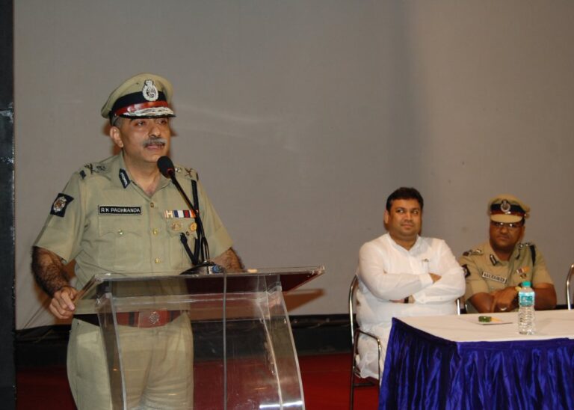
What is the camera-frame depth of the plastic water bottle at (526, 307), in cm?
322.1
